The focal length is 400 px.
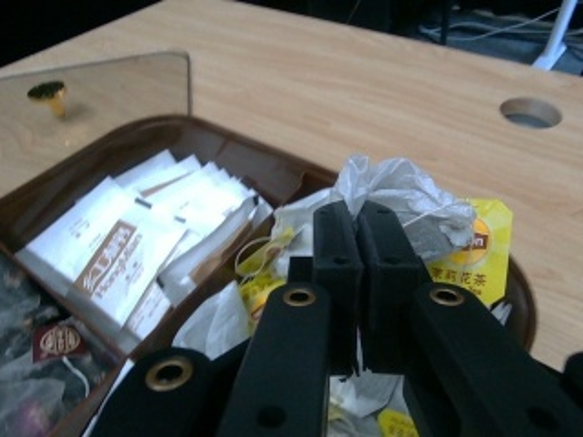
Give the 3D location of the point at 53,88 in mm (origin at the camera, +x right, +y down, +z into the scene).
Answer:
(-220, -121, 376)

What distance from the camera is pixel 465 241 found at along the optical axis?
125mm

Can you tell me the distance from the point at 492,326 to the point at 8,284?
219mm

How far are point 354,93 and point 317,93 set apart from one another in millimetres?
35

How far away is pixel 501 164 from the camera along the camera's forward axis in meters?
0.290

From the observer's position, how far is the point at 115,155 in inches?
10.21

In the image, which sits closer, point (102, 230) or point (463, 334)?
point (463, 334)

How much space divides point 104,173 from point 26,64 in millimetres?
355

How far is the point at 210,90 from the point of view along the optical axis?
411 millimetres

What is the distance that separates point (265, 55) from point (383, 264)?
43.0cm

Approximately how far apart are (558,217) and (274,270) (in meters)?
0.193

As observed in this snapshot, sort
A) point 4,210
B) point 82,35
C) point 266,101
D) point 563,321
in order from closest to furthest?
point 563,321, point 4,210, point 266,101, point 82,35

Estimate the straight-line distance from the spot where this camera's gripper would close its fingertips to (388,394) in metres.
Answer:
0.087

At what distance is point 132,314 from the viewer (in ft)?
0.660

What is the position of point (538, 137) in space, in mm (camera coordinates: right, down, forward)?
(199, -65, 308)

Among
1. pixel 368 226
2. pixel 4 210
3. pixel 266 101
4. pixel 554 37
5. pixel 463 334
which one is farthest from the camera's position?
pixel 554 37

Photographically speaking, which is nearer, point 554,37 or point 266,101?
point 266,101

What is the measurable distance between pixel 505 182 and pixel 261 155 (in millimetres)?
177

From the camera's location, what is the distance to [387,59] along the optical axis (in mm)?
424

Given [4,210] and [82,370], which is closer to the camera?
[82,370]

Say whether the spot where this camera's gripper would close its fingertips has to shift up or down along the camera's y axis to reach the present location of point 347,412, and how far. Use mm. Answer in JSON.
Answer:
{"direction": "down", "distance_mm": 73}

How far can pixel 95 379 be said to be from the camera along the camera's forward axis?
17.4 cm

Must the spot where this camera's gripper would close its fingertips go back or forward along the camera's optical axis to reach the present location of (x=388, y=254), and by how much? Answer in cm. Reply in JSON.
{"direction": "back", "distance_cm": 3.1}

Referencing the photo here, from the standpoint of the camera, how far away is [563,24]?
143.9cm

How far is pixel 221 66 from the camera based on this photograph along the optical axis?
0.446m

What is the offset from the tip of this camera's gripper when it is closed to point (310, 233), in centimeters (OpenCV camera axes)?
(-0.5, 0.1, 8.3)

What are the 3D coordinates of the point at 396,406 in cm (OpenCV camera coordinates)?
(4.3, 7.7, 15.9)
